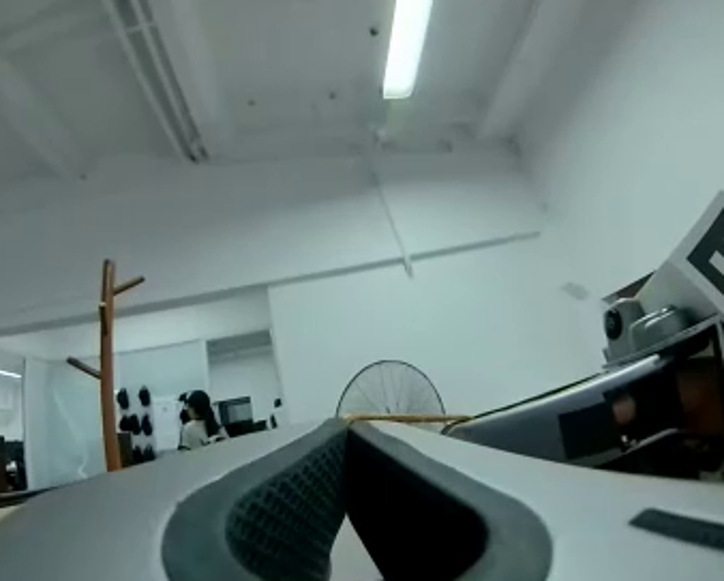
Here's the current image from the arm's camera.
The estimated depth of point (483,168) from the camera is 278.7 cm.
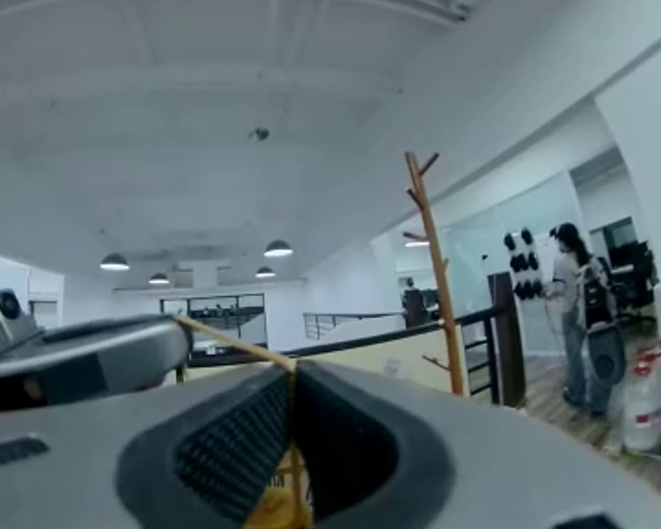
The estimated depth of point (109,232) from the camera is 459.5 cm.
